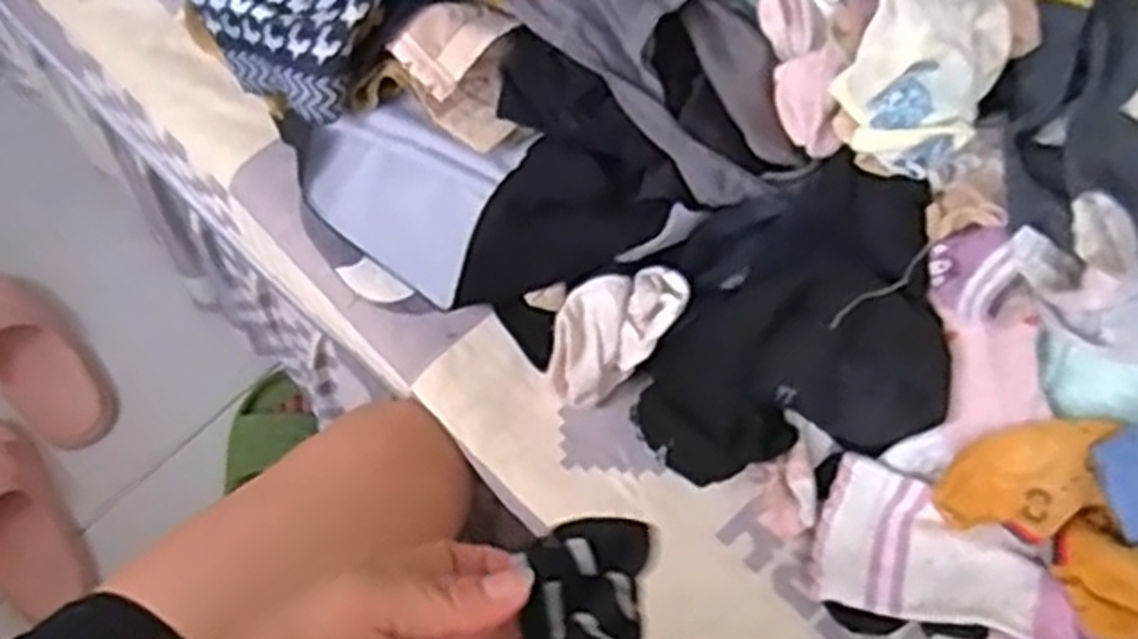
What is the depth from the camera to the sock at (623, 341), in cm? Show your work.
Opposite edges: (680, 274), (558, 401)
Real size across the view ≈ 10.5 cm
Size in pixels = √((680 − 558)² + (401 − 274)²) = 176 px
Focal length ≈ 1030 px
Distance = focal length × real size ÷ size in pixels = 1030 × 10.5 ÷ 176 = 61.4 cm
